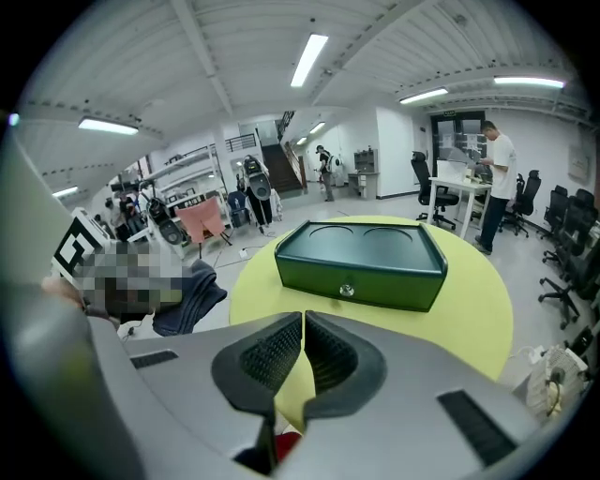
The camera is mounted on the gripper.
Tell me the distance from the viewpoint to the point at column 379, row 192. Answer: 11.4 ft.
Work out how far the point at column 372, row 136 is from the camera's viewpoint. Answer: 9.7 ft.
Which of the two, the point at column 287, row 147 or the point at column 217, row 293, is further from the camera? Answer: The point at column 287, row 147.
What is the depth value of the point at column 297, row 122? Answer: 14.2 ft.
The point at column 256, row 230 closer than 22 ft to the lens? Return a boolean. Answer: True
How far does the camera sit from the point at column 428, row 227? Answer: 1.2 ft.
